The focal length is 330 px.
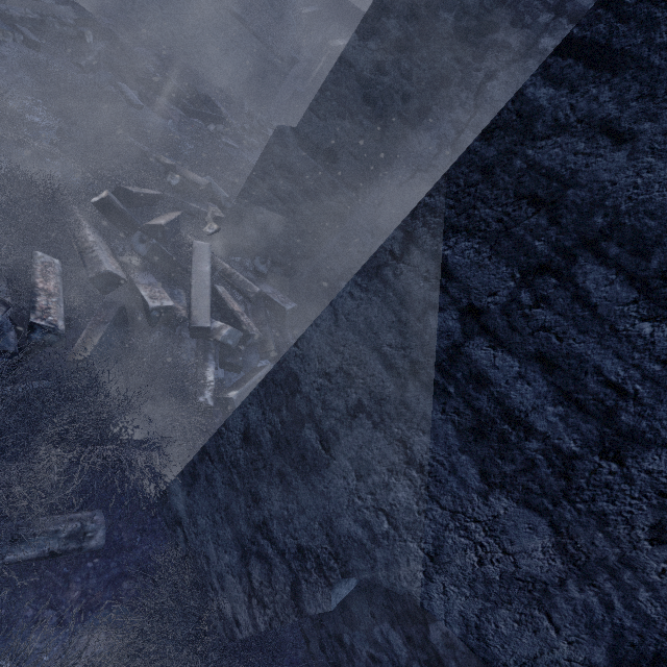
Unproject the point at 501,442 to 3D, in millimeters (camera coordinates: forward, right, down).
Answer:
(1187, 599, 387)

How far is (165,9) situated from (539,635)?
1886cm

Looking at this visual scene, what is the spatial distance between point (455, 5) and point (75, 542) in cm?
590

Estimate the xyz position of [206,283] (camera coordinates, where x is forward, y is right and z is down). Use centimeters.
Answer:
(412, -157, -61)

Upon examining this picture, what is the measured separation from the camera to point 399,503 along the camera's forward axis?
141 centimetres

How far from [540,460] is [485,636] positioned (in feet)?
2.24

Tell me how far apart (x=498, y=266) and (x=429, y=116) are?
3761mm

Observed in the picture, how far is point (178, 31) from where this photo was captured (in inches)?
522

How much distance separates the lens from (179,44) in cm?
1356

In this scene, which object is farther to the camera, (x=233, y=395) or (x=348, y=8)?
(x=348, y=8)

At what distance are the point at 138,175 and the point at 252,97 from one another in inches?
552

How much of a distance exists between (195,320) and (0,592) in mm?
2507

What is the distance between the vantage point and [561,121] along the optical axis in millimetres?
1115

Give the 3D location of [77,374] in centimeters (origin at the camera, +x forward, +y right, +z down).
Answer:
(275, -211, 34)

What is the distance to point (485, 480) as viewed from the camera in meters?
1.21

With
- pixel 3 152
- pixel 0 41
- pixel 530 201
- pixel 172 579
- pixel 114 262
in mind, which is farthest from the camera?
pixel 0 41

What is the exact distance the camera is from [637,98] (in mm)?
1001

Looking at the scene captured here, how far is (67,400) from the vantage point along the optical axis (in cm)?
240

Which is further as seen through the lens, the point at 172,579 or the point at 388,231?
the point at 388,231

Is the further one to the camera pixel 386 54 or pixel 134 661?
pixel 386 54

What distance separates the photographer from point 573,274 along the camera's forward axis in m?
1.08

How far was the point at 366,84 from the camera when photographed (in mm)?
4098

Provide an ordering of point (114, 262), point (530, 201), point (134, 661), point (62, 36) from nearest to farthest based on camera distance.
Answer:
1. point (530, 201)
2. point (134, 661)
3. point (114, 262)
4. point (62, 36)
